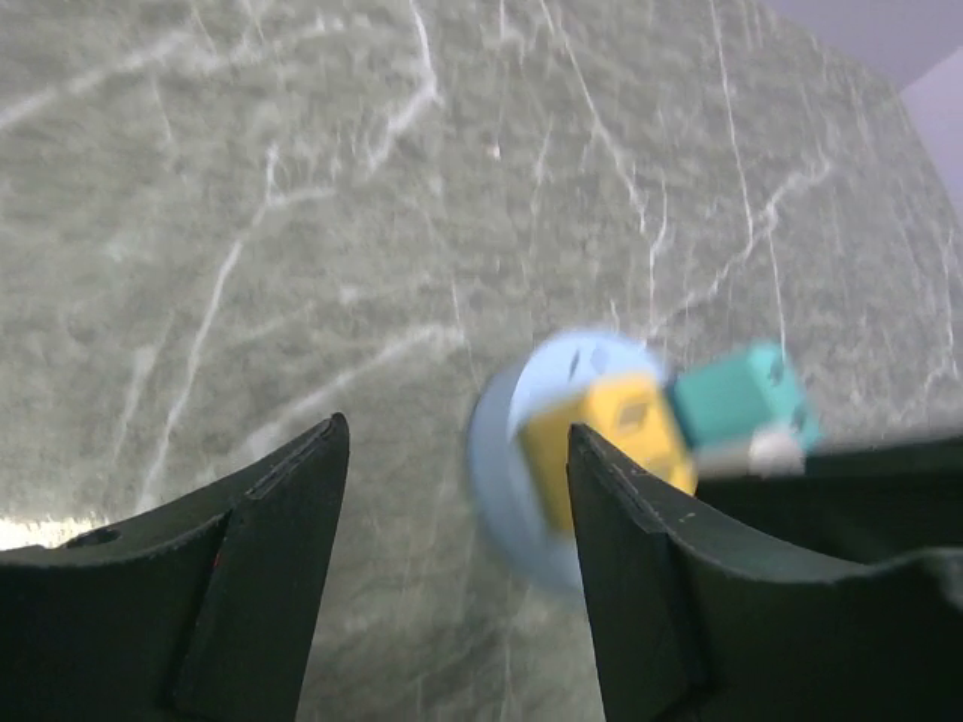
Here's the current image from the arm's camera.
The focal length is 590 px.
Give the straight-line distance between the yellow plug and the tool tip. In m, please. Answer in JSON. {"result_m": 0.046}
